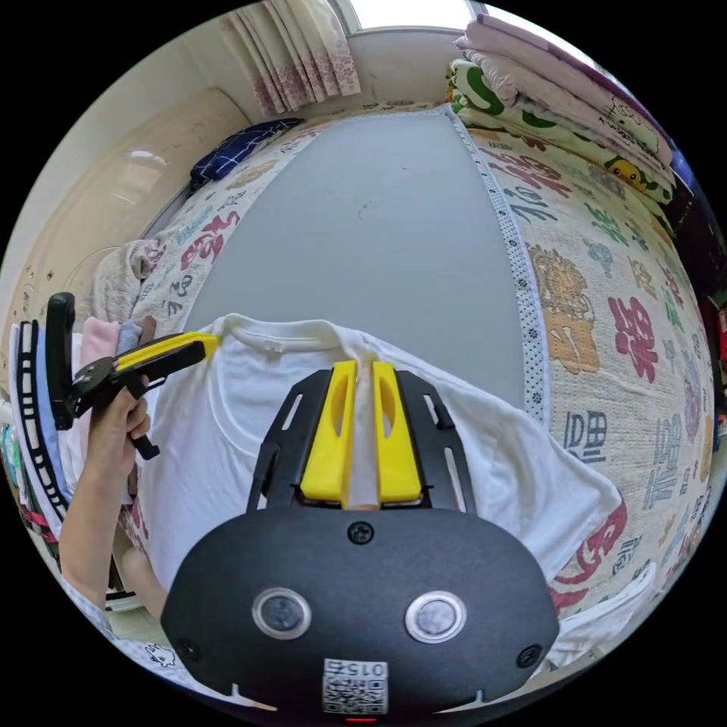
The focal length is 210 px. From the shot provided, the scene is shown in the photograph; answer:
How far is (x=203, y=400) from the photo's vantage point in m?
0.298

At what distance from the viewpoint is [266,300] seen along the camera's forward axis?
1.079ft

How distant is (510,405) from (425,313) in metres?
0.153

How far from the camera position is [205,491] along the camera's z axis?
0.255 meters

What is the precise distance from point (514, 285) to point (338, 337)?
10.59 inches

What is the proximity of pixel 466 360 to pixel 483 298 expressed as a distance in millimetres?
95

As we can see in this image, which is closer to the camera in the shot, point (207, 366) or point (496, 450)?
point (496, 450)

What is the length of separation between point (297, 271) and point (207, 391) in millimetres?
254

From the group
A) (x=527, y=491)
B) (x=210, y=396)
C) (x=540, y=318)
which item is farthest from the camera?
(x=210, y=396)

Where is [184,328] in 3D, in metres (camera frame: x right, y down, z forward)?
(-0.398, -0.090, 0.372)

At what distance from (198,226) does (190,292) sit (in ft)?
1.282

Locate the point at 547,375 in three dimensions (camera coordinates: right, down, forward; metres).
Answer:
(0.244, 0.009, 0.221)

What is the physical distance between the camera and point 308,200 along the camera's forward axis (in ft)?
1.325

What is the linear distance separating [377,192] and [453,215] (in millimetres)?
173

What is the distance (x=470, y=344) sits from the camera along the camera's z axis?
24.4 centimetres

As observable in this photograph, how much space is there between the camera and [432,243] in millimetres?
296

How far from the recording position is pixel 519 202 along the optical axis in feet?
1.001

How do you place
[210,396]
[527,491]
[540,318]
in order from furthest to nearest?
[210,396], [540,318], [527,491]

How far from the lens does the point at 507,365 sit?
0.230m

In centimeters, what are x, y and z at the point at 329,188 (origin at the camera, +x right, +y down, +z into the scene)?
(-8.3, -43.0, 40.3)

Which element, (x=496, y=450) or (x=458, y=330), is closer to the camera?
(x=496, y=450)

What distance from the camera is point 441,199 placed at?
1.065 feet

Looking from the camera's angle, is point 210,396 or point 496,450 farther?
point 210,396
